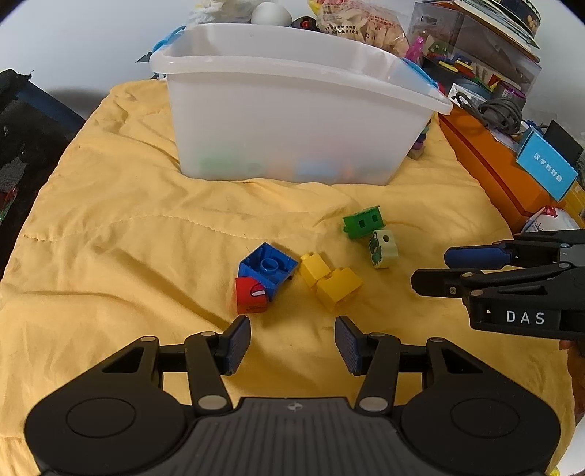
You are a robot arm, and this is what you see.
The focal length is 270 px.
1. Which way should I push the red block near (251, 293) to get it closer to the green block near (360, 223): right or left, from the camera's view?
Right.
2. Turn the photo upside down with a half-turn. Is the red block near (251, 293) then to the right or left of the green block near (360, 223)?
Right.
